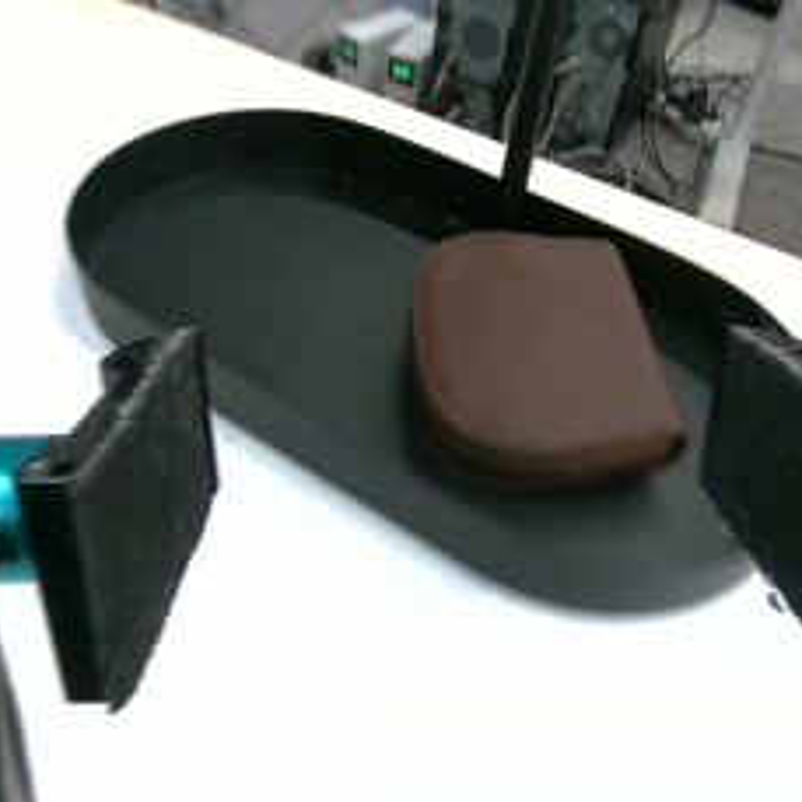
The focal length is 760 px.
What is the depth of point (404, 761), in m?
0.192
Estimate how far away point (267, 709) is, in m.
0.198
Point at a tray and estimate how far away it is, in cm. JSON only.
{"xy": [236, 225], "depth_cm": 34.2}
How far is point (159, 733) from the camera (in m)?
0.192
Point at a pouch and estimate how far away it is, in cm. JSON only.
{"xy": [544, 358], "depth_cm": 25.3}
